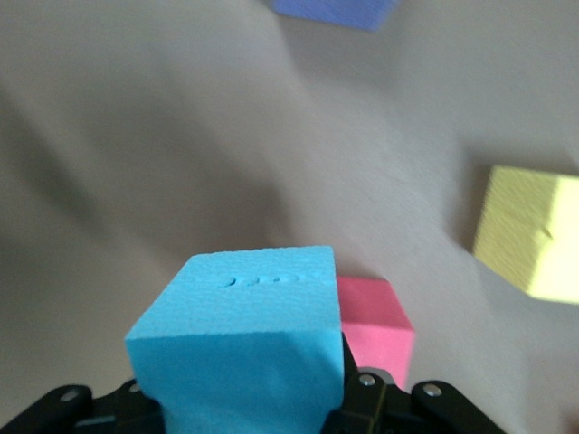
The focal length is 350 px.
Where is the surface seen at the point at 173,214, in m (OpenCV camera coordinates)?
(-0.076, -0.002, 0.224)

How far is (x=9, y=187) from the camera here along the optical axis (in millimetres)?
224

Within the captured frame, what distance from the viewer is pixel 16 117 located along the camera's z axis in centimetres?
21.4

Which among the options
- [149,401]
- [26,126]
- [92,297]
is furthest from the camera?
[92,297]

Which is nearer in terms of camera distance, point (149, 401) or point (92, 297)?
point (149, 401)

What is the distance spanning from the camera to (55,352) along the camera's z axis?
0.818 feet

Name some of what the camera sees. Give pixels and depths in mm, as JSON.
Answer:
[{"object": "light blue block", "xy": [237, 342], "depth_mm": 91}]

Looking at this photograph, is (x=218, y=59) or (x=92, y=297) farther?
(x=92, y=297)

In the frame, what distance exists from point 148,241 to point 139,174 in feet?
0.146

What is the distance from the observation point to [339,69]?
20.2 cm

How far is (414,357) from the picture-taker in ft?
0.794

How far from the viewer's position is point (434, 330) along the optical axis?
0.778 ft

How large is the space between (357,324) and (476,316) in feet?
0.360

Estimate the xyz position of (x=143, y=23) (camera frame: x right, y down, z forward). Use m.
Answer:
(-0.085, -0.112, 0.200)

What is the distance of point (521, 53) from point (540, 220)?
0.099 meters

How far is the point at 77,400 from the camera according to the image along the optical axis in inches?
4.00

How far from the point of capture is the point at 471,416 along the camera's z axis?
94 millimetres

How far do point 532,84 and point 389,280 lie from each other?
14.3 cm
